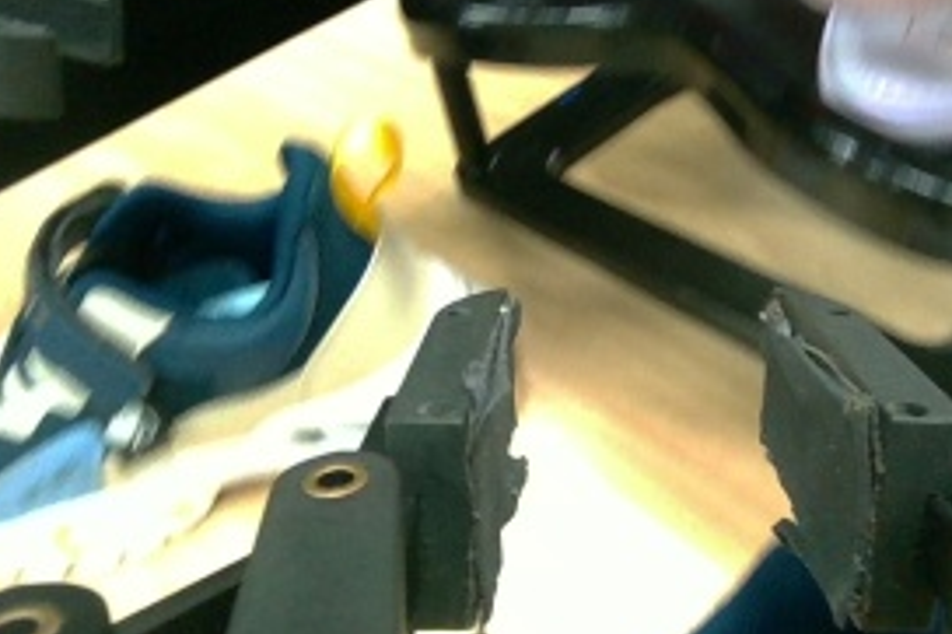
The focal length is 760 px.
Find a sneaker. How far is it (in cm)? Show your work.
Location: (43, 453)
Opposite edges: (31, 257), (252, 478)
Size in the image = √((252 - 31)² + (478 - 257)²) = 313 px
Actual size ≈ 9.3 cm
Depth = focal length · actual size / size in the image = 760 · 9.3 / 313 = 22.6 cm
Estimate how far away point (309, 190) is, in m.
0.217
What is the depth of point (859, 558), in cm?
7.5
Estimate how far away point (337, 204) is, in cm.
22.0
